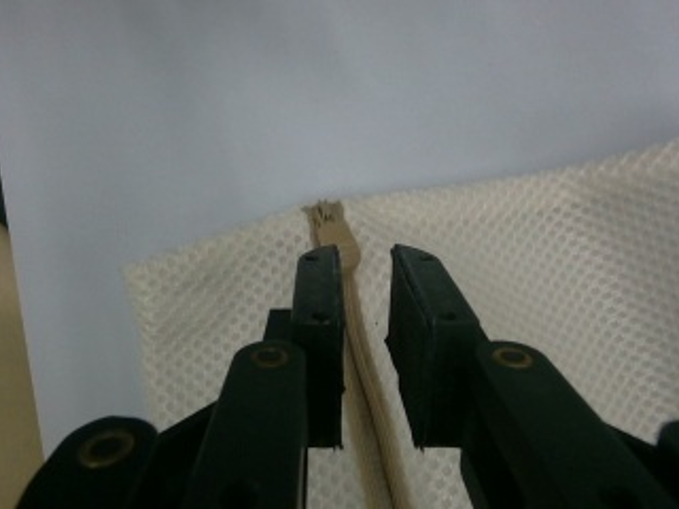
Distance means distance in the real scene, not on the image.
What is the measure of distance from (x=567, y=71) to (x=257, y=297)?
0.464ft

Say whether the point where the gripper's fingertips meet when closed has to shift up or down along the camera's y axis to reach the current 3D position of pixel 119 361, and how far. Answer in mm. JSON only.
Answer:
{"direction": "down", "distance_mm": 30}

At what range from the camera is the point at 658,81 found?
0.176 meters

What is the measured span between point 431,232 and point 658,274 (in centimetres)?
7.4

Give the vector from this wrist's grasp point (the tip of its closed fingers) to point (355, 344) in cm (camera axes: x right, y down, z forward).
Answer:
(-0.1, 2.1, 2.8)

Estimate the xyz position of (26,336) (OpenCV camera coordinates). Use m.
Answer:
(-0.106, 0.028, 0.152)

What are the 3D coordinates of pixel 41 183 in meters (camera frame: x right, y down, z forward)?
(-0.104, -0.025, 0.157)

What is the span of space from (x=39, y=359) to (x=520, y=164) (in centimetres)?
18.1

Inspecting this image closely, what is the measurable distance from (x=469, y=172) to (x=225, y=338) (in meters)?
0.102

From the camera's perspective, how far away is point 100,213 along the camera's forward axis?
0.514ft

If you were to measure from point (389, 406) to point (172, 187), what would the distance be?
102 millimetres

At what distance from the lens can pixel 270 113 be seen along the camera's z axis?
164 millimetres

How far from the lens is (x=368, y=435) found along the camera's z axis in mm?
131

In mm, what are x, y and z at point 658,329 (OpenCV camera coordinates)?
(101, 24, 147)

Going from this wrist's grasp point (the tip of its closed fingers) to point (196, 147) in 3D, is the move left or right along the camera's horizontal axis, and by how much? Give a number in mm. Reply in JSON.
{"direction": "left", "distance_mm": 56}

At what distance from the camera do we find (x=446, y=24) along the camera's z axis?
0.173 m

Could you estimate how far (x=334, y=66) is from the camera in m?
0.168

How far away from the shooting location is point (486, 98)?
0.170 meters

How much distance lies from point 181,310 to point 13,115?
0.093 m

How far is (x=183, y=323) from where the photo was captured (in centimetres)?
14.6

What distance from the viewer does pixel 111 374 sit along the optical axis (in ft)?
0.506

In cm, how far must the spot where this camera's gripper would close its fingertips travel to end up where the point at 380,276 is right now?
3.8
